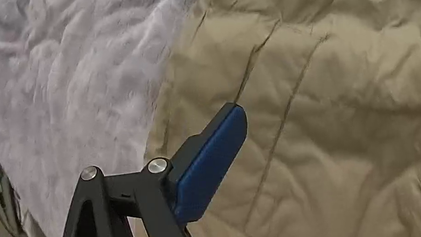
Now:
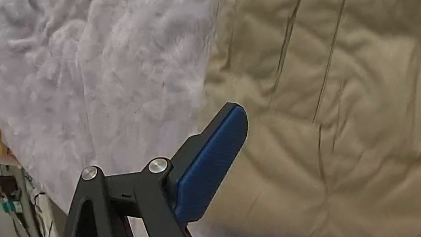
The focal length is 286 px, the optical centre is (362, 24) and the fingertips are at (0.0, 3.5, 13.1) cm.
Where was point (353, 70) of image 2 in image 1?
[291, 188]
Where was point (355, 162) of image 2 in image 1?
out of view
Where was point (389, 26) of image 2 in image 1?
[341, 144]
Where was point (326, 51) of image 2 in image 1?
[263, 160]
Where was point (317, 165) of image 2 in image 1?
out of view
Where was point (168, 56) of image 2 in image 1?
[121, 111]
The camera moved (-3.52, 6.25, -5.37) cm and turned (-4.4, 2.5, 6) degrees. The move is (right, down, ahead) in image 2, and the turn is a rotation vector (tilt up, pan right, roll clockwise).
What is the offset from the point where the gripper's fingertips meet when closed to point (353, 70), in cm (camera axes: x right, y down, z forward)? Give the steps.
Match in image 1: (291, 188)
Lens distortion: too large to triangulate
Depth by eye: about 21.3 cm
Right of the camera = (x - centre x) * depth / focal length = (353 - 362) * 21.3 / 286 = -0.7 cm
Down from the camera = (y - centre y) * depth / focal length = (70 - 24) * 21.3 / 286 = 3.4 cm
From the fingertips = (right, down, depth) - fingertips = (-0.7, 3.4, 21.3) - (0.0, 3.5, 13.1) = (-0.7, -0.1, 8.2) cm
Would the fingertips close on that exact spot? no
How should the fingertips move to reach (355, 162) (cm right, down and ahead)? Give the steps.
Match in image 1: out of view, so can't triangulate
Depth by eye: about 18.7 cm
Right of the camera: about -0.5 cm
Down from the camera: about 9.8 cm
From the fingertips = (right, down, depth) - fingertips = (-0.5, 9.8, 18.7) - (0.0, 3.5, 13.1) = (-0.5, 6.3, 5.6) cm
Would the fingertips close on that exact spot? no
